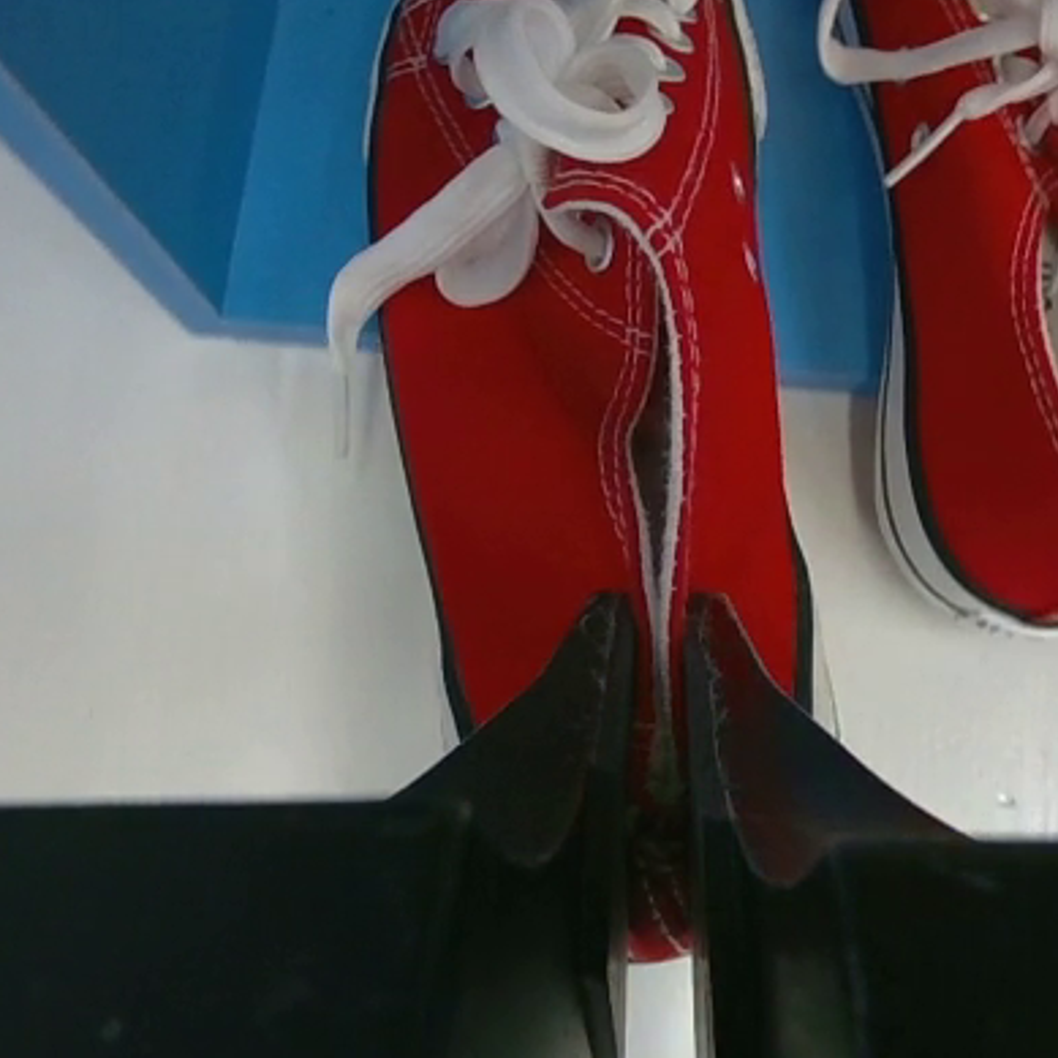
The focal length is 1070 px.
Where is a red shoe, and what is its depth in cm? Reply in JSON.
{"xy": [569, 110], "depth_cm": 15.0}
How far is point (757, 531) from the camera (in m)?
0.15
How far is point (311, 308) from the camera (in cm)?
25.4
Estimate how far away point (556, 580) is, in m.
0.15
